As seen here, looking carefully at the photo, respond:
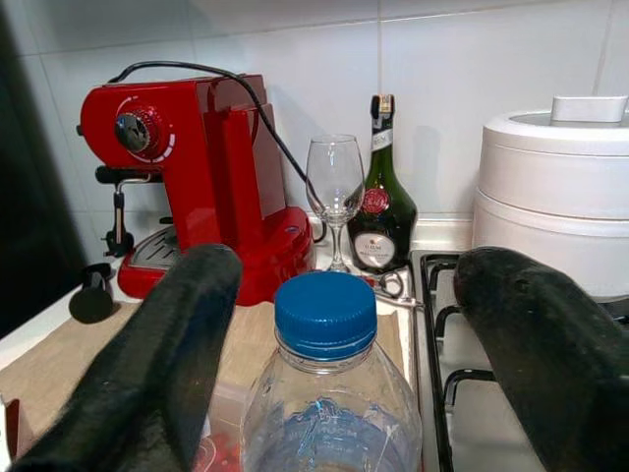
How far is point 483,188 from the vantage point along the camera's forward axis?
0.434 meters

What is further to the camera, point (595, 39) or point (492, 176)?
point (595, 39)

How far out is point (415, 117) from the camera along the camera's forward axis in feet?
1.924

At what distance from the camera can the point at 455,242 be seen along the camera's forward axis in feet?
2.048

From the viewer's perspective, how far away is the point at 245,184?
501mm

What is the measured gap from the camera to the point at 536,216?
37.2 cm

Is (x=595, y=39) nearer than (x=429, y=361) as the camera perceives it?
No

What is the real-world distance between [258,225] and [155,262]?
16.8 cm

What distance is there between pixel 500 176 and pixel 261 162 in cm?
28.6

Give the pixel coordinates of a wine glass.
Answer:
(334,182)

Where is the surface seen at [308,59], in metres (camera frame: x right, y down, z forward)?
(-0.010, -0.255, 0.593)

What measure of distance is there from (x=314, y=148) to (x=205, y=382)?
44.3 centimetres

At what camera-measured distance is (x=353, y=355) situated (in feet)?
0.393

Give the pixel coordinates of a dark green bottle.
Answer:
(379, 215)

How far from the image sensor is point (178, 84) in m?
0.431

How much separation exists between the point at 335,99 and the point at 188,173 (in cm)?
26.4

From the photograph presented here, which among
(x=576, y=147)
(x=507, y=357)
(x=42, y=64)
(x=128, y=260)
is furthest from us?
(x=42, y=64)

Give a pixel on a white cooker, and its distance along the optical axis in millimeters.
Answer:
[554, 196], 354 millimeters

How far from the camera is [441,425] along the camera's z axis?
12.46 inches

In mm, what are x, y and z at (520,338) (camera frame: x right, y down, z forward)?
(39, 21, 75)
